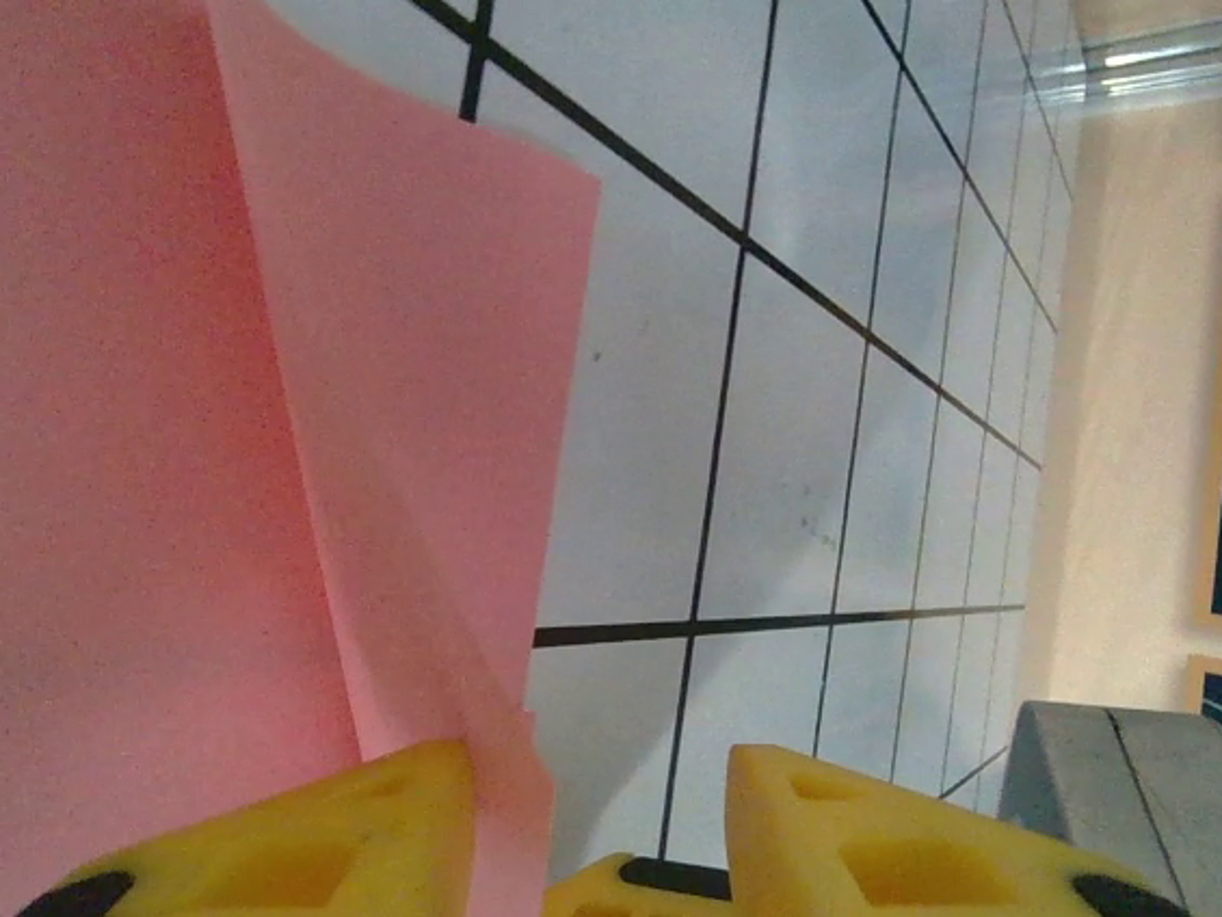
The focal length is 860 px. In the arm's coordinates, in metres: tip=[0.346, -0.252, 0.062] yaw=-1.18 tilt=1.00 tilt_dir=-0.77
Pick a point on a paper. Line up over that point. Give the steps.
Paper: at (210, 565)
Where the gripper would land: (422, 725)
Offset right in the image ≈ -0.013 m
Offset up in the image ≈ 0.021 m
Image right, in the arm's axes = (cos(yaw), sin(yaw)) = (cos(-1.18), sin(-1.18)) = (0.381, -0.925)
Image up, in the arm's axes = (-sin(yaw), cos(yaw)) = (0.925, 0.381)
Move = offset right · image right + offset up · image up = -0.013 · (0.381, -0.925) + 0.021 · (0.925, 0.381) = (0.014, 0.020) m
Target = tip + move = (0.346, -0.252) + (0.014, 0.020) = (0.360, -0.232) m
Length of the move = √(0.014² + 0.020²) = 0.024 m
Lined up before moving (within 0.02 m)? 0.024 ≥ 0.02, so no
